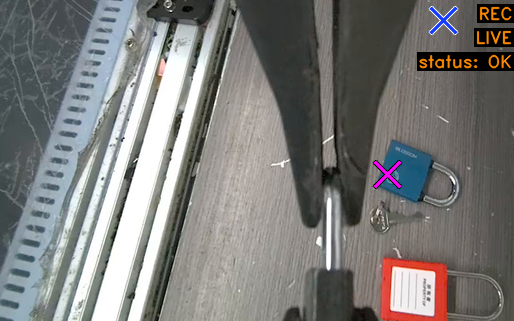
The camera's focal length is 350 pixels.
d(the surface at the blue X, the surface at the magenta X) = 14.7 cm
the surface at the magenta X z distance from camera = 26.4 cm
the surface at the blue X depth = 28.5 cm
